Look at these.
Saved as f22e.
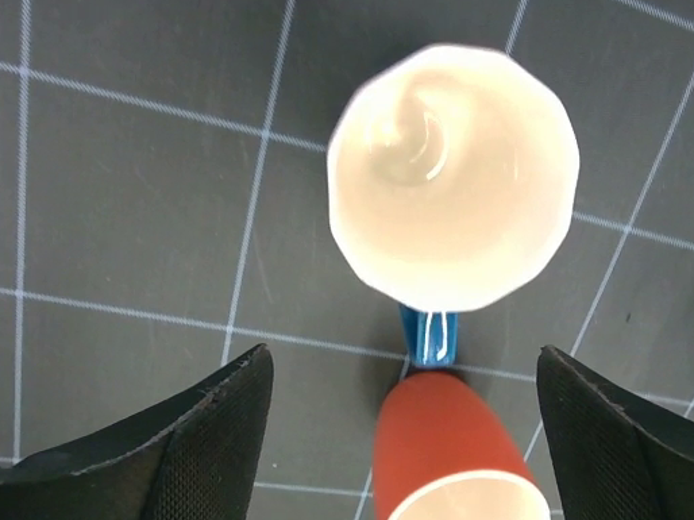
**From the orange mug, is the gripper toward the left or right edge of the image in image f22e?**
left

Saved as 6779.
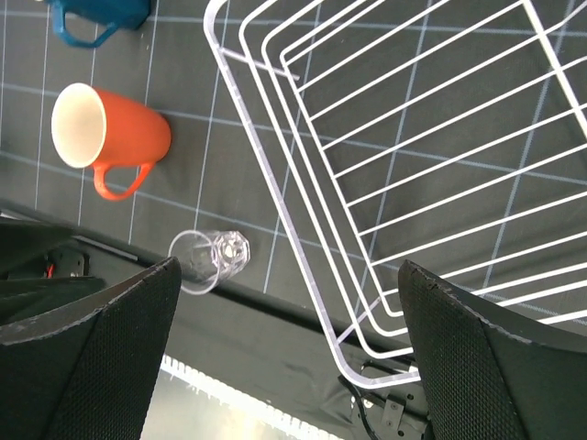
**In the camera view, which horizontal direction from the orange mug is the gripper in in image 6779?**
right

